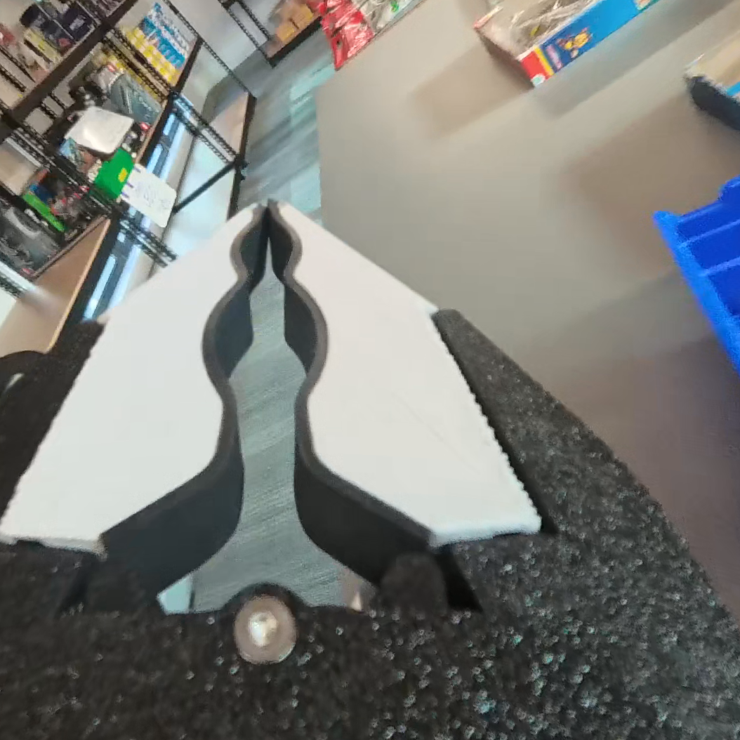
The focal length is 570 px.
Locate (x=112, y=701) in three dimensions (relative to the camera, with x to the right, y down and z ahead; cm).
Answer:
(-2.2, 2.7, 4.9)

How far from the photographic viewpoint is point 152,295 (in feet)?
0.312

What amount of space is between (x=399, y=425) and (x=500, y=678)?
0.032 meters

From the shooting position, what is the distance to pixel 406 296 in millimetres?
104

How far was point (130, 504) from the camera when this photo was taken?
0.066 meters

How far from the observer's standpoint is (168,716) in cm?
5.0

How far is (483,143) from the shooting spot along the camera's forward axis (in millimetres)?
658

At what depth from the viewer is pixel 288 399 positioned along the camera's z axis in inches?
73.54

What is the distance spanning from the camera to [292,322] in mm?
107

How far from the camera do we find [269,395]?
193.2 cm

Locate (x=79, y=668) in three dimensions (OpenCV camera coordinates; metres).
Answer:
(-0.026, 0.025, 0.050)

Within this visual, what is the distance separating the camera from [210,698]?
5.1cm

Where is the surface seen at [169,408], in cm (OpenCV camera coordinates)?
(-2.9, 0.5, 7.7)
